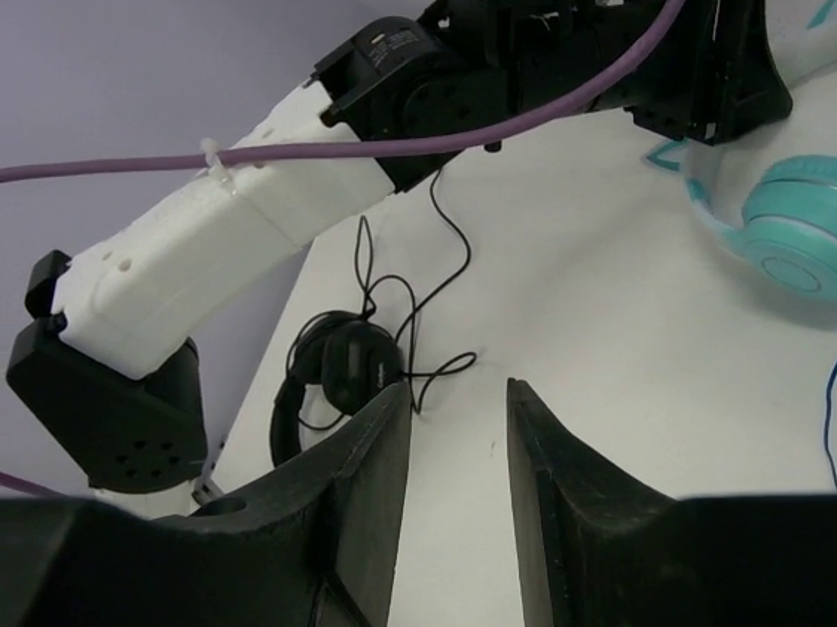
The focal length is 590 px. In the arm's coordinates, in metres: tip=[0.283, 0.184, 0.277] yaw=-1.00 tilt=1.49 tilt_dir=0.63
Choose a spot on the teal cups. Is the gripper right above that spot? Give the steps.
Teal cups: pixel (815, 232)
Spot straight below the gripper: (776, 552)
Gap right in the picture ≈ 0.079 m
Gap up in the picture ≈ 0.126 m
Picture right, in the arm's axes = (cos(yaw), sin(yaw)) = (cos(-1.00), sin(-1.00)) = (0.540, -0.841)
Picture up, in the arm's axes = (-sin(yaw), cos(yaw)) = (0.841, 0.540)
Move = gap right * picture right + gap up * picture up = 0.079 * (0.540, -0.841) + 0.126 * (0.841, 0.540) = (0.149, 0.002) m
Target = tip + move = (0.283, 0.184) + (0.149, 0.002) = (0.432, 0.186) m
Distance to move = sqrt(0.149^2 + 0.002^2) = 0.149 m
Lined up (within 0.02 m)? 0.149 >= 0.02, so no
